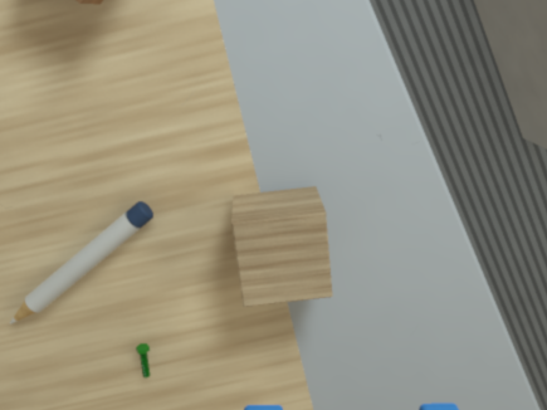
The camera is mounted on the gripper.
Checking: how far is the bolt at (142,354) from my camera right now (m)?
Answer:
0.304 m
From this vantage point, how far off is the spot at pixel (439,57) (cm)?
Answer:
113.4 cm
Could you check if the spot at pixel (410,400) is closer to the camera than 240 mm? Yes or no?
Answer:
No
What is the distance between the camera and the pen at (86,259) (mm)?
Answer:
280 mm
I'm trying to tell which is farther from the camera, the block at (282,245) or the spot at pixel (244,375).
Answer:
The spot at pixel (244,375)
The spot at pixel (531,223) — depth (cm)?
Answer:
125.0 cm
